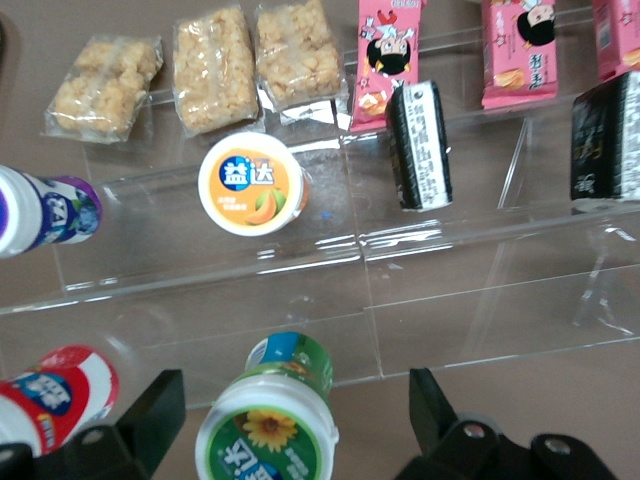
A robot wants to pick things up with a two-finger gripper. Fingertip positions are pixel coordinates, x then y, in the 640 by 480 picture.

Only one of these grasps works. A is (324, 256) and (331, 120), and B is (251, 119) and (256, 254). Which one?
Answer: B

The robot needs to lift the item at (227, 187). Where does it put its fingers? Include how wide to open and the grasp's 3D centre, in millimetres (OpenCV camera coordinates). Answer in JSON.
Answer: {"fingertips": [[240, 247], [281, 126]], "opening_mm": 77, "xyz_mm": [-38, -32, 232]}

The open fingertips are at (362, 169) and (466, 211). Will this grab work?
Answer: Yes

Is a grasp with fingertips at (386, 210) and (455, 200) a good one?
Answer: Yes

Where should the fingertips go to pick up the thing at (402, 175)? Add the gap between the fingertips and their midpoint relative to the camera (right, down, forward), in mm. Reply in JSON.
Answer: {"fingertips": [[374, 159], [453, 148]], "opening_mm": 52, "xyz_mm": [59, -57, 255]}

